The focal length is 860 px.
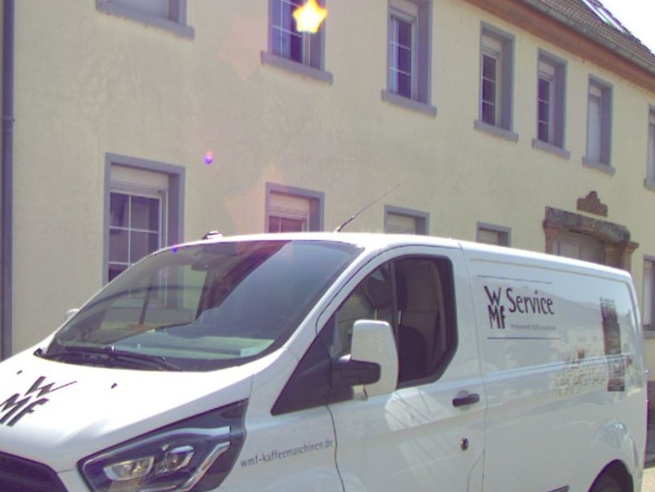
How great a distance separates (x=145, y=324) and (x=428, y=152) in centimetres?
925

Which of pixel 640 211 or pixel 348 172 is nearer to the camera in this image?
pixel 348 172

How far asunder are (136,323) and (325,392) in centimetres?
143

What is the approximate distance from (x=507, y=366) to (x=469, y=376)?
0.36 meters

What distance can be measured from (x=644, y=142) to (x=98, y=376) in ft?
57.6

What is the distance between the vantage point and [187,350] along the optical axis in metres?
3.54

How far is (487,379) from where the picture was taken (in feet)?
14.7

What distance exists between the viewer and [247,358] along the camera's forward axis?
3.43m

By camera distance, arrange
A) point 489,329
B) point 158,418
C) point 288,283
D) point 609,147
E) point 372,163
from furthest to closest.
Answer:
point 609,147
point 372,163
point 288,283
point 489,329
point 158,418

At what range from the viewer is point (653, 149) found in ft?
65.0

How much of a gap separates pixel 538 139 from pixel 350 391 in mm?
12754

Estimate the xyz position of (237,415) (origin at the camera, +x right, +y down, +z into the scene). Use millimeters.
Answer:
(-329, 602, 3176)

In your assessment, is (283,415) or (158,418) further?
(283,415)

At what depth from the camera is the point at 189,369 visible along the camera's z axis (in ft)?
11.2

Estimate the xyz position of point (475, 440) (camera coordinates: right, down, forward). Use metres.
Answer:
(0.69, 0.90, 4.33)

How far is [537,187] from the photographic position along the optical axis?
51.5 feet

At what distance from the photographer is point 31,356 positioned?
4041mm

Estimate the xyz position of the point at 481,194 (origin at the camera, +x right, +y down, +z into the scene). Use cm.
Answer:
(226, -72, 1434)

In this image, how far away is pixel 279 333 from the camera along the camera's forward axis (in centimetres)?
355

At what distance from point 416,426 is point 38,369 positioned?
171cm

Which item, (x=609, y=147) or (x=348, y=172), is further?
(x=609, y=147)

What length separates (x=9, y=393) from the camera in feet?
11.7

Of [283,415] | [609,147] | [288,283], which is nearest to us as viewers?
[283,415]
